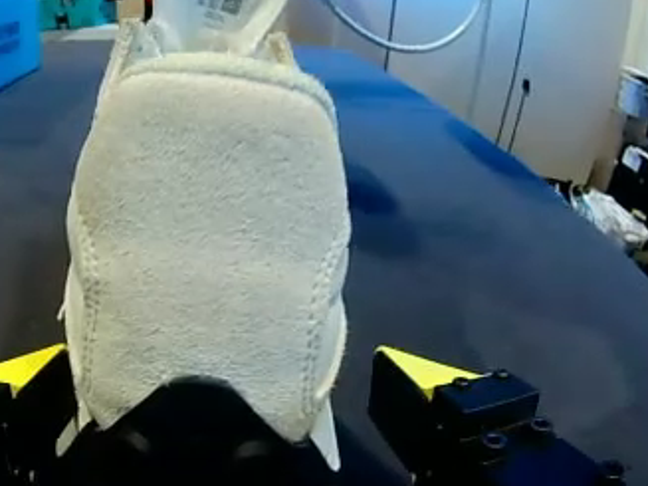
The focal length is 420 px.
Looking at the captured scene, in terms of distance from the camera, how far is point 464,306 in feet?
0.72

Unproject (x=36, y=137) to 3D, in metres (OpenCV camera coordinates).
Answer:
(-0.256, -0.092, 0.304)

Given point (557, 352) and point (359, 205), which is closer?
point (557, 352)

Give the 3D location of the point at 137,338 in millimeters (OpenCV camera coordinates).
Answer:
(-29, 16, 61)

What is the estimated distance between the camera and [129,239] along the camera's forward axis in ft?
0.19

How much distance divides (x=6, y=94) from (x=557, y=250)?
62.4 cm

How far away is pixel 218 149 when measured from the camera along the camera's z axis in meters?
0.06

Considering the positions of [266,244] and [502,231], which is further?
[502,231]

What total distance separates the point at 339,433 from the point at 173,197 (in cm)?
12.0

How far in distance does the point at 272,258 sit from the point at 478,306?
0.615 feet

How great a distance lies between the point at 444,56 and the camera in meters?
2.02

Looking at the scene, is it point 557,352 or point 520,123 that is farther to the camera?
point 520,123

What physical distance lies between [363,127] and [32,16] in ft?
1.76

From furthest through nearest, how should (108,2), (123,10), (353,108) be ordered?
(123,10) > (108,2) > (353,108)

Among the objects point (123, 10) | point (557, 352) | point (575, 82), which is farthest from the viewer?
point (575, 82)

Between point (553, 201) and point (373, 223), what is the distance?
0.22 metres

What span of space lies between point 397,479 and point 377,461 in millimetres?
10

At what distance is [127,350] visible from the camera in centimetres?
6.1

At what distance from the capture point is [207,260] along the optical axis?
60 millimetres

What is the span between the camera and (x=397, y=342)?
0.621 ft

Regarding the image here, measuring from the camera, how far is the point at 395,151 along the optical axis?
40.1 cm

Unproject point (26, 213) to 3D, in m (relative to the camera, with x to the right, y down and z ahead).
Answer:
(-0.181, -0.015, 0.211)

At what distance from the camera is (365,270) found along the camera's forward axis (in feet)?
0.76
